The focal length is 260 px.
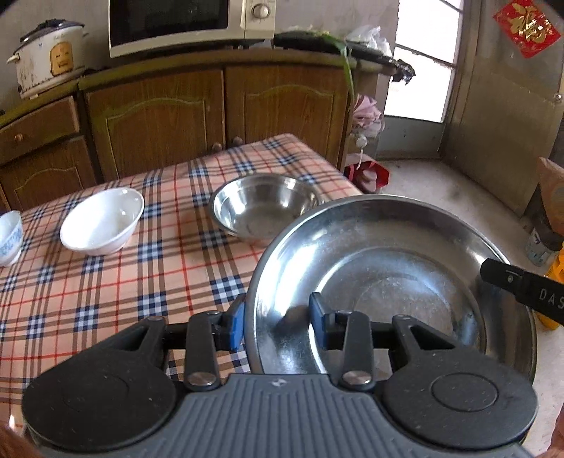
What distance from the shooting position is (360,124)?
923mm

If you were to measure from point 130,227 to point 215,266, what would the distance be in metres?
0.14

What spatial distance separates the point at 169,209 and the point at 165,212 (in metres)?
0.01

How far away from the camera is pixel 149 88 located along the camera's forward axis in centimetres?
51.4

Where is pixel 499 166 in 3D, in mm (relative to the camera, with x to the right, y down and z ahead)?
(1615, -547, 1385)

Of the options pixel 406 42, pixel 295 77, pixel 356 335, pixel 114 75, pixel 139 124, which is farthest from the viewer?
pixel 406 42

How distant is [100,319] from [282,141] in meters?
0.58

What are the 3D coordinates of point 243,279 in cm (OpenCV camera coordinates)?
(-4.9, 5.0, 33.9)

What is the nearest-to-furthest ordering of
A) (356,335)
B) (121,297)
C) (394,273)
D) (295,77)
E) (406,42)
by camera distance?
1. (356,335)
2. (394,273)
3. (121,297)
4. (295,77)
5. (406,42)

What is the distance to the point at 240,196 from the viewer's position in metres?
0.43

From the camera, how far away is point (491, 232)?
117.4 cm

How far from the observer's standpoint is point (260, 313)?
14.5 centimetres

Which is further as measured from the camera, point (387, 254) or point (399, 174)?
point (399, 174)

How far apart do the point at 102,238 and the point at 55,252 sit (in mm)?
108

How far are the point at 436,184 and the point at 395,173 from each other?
0.32m

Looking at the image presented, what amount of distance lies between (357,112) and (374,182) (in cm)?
34.9

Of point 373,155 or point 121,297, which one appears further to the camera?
point 373,155

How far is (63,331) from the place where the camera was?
24.3 cm

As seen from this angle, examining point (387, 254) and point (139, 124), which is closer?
point (387, 254)

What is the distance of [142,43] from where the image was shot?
1.560ft

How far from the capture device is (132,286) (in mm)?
313

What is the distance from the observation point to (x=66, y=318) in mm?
257

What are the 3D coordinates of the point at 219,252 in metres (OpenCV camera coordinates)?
(-0.088, 0.017, 0.373)
